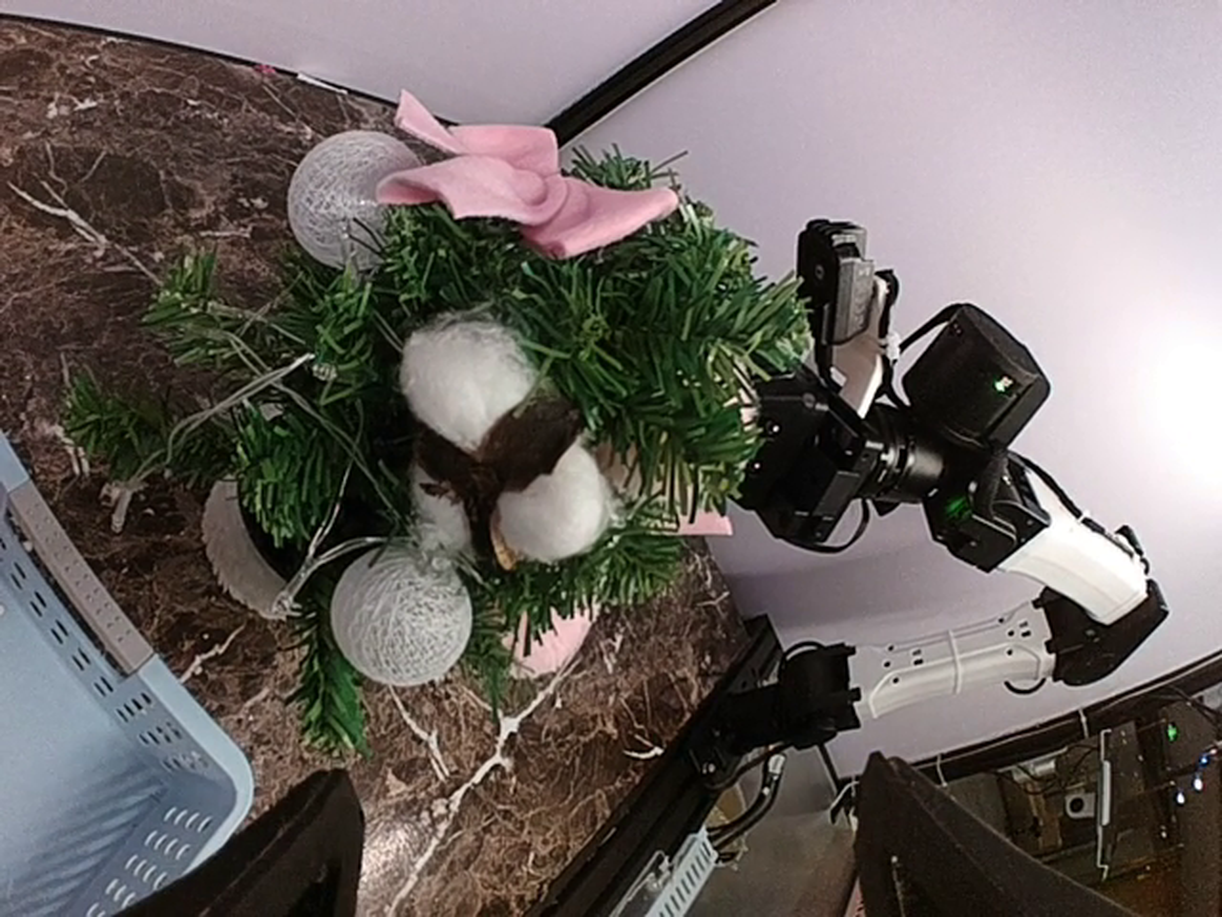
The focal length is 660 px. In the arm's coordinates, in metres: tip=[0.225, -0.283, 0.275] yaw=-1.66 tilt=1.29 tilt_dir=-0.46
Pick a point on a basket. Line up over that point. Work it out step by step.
Basket: pixel (125, 788)
Going straight down, the gripper lands at: (183, 817)
Error right in the image ≈ -0.017 m
Error up in the image ≈ 0.008 m
Image right, in the arm's axes = (cos(yaw), sin(yaw)) = (cos(-1.66), sin(-1.66)) = (-0.089, -0.996)
Image up, in the arm's axes = (-sin(yaw), cos(yaw)) = (0.996, -0.089)
Move = error right · image right + error up · image up = -0.017 · (-0.089, -0.996) + 0.008 · (0.996, -0.089) = (0.009, 0.016) m
Target = tip + move = (0.225, -0.283) + (0.009, 0.016) = (0.234, -0.267) m
Length of the move = √(0.009² + 0.016²) = 0.018 m
Lined up to begin with (within 0.02 m)? 0.018 < 0.02, so yes
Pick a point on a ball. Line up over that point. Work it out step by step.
Ball: pixel (337, 218)
Going straight down, the gripper lands at: (183, 817)
Error right in the image ≈ -0.061 m (measured in the arm's xy plane; from this camera angle, the point appears right of the landing spot)
Error up in the image ≈ 0.160 m
Image right, in the arm's axes = (cos(yaw), sin(yaw)) = (cos(-1.66), sin(-1.66)) = (-0.089, -0.996)
Image up, in the arm's axes = (-sin(yaw), cos(yaw)) = (0.996, -0.089)
Move = error right · image right + error up · image up = -0.061 · (-0.089, -0.996) + 0.160 · (0.996, -0.089) = (0.165, 0.047) m
Target = tip + move = (0.225, -0.283) + (0.165, 0.047) = (0.390, -0.236) m
Length of the move = √(0.165² + 0.047²) = 0.172 m
Lined up to begin with (within 0.02 m)? 0.172 ≥ 0.02, so no
